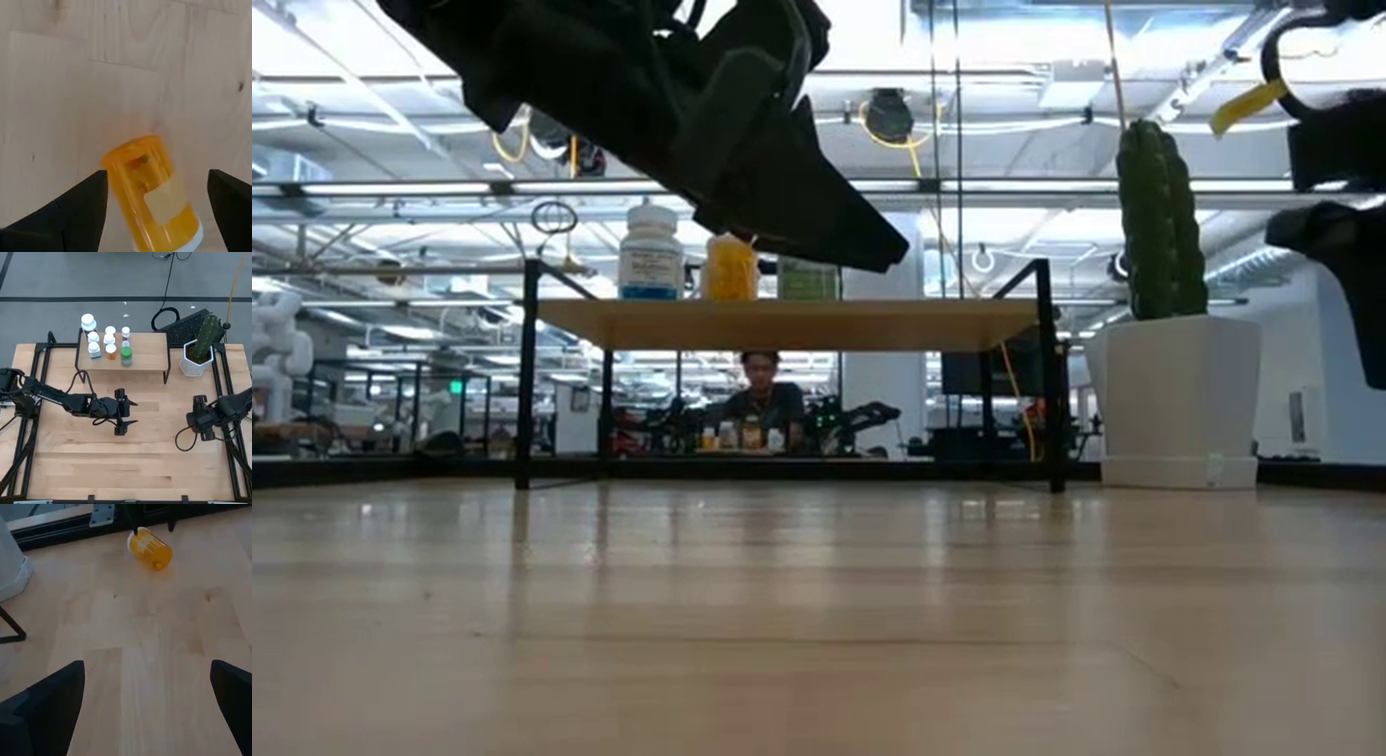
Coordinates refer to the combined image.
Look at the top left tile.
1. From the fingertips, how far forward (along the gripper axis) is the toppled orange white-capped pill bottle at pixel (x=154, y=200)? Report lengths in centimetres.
Approximately 1.8 centimetres.
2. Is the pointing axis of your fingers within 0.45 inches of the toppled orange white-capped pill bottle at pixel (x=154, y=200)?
no
